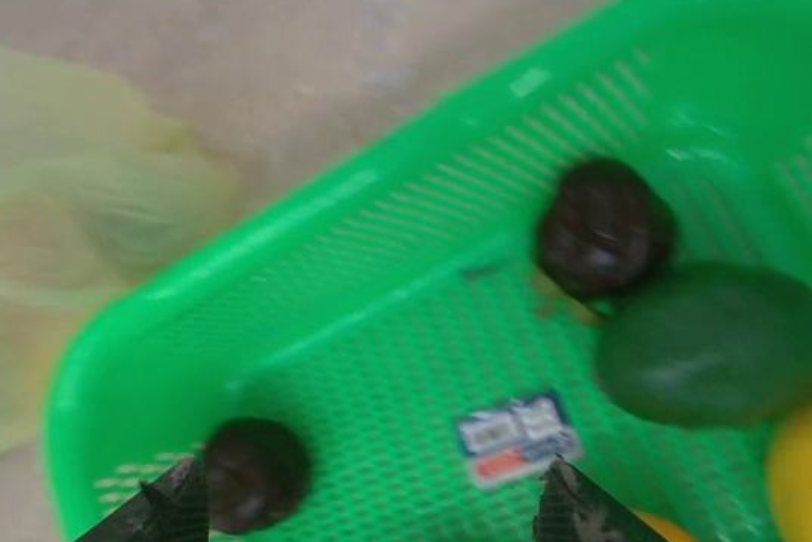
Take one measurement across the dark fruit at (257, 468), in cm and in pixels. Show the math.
Physical size ≈ 5.4 cm
Edges: (251, 418), (265, 529)
Size in pixels = sqrt((265 - 251)^2 + (529 - 418)^2) = 112 px
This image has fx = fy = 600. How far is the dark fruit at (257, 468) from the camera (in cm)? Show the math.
Distance = focal length * physical size / size in pixels = 600 * 5.4 / 112 = 28.9 cm
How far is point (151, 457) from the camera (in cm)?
30.4
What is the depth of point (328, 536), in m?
0.33
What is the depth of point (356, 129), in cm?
33.8
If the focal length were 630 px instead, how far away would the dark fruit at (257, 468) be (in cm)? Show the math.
Distance = focal length * physical size / size in pixels = 630 * 5.4 / 112 = 30.4 cm
